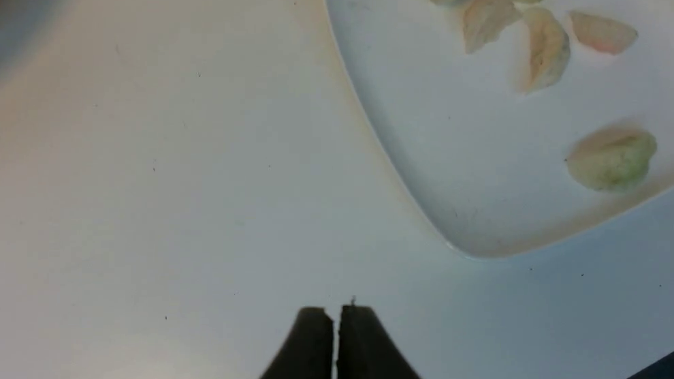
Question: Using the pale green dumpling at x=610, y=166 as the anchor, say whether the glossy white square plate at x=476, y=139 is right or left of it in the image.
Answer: Left

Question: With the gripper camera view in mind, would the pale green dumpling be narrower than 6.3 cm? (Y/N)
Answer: Y

